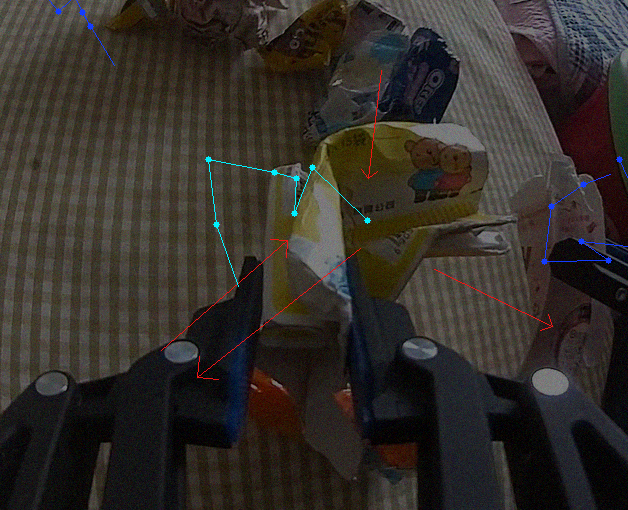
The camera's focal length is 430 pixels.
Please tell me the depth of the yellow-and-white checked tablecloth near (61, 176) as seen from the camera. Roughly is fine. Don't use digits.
Eight inches.
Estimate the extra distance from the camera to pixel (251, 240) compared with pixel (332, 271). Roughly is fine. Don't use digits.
Six inches.
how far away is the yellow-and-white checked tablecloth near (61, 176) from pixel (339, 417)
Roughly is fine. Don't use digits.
Eight inches.
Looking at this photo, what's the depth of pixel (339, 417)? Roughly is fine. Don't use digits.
Five inches.
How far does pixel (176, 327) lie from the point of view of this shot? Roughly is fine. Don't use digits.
Eight inches.
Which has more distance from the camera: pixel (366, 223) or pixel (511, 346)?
Pixel (511, 346).
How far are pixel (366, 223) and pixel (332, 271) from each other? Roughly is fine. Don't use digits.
Two inches.
